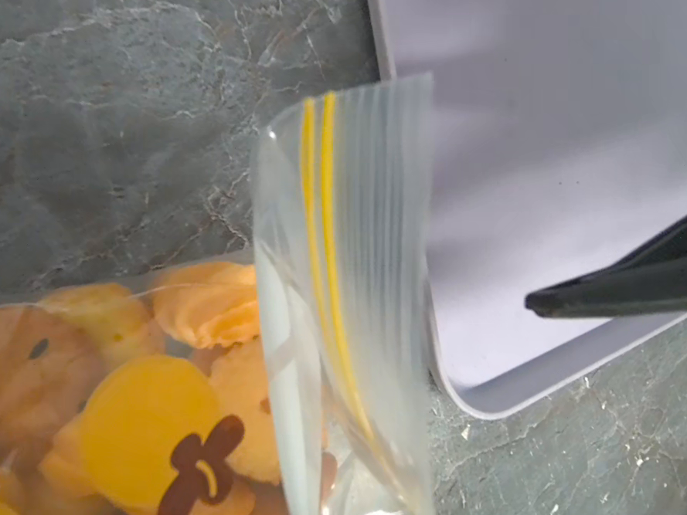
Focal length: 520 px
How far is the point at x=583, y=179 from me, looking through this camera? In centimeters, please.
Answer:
26.6 cm
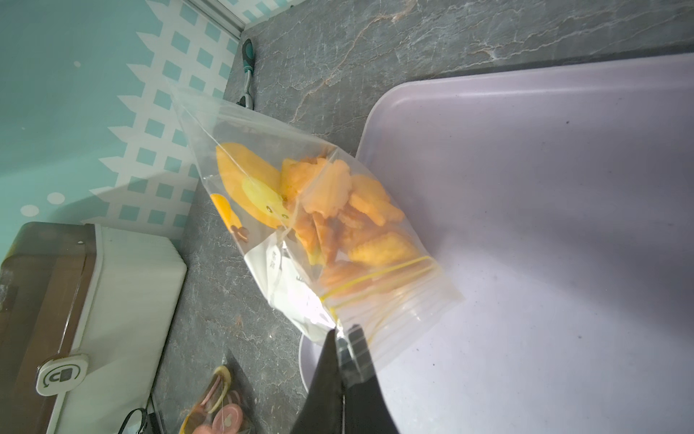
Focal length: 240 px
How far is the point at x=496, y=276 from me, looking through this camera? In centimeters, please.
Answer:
15.4 cm
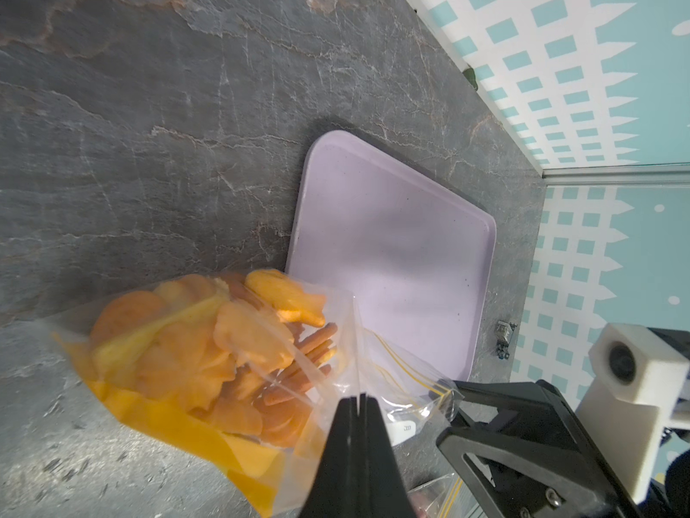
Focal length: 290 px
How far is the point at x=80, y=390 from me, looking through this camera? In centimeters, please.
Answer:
16.1 cm
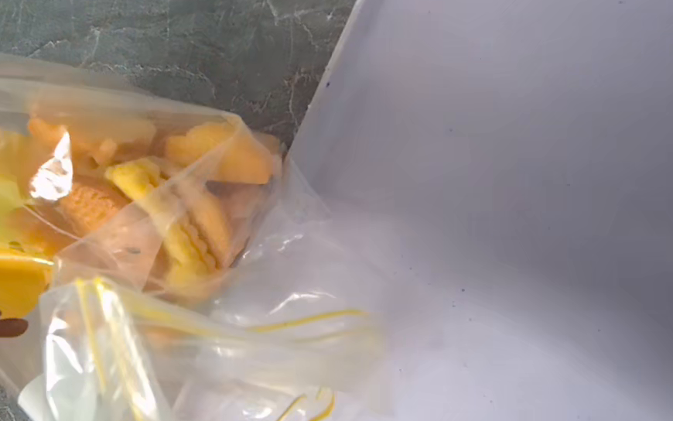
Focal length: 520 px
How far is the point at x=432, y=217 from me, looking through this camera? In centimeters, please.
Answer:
18.7 cm
